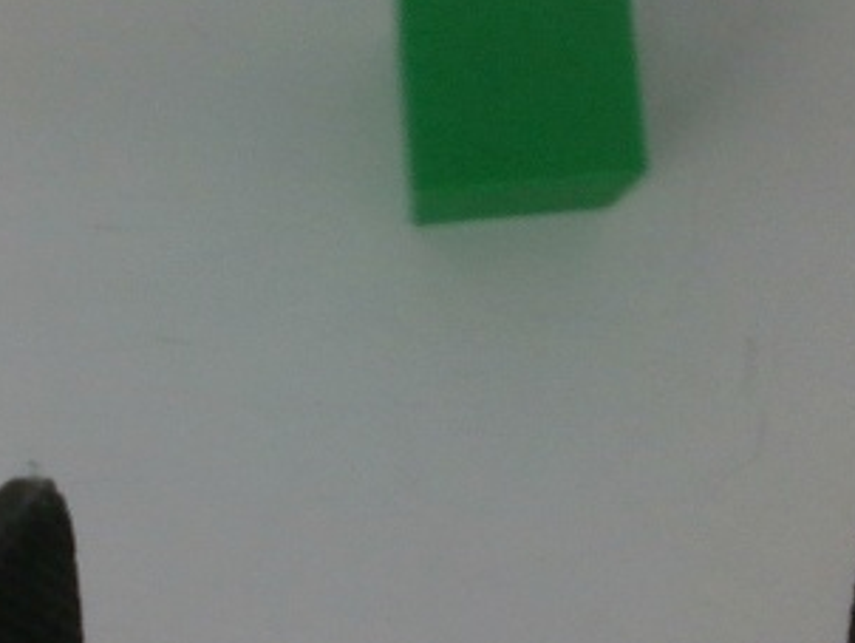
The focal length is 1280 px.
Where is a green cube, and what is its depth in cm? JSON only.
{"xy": [522, 86], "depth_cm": 26.2}
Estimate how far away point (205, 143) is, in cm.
31.4
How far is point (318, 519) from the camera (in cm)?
30.2
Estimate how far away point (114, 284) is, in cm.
31.0
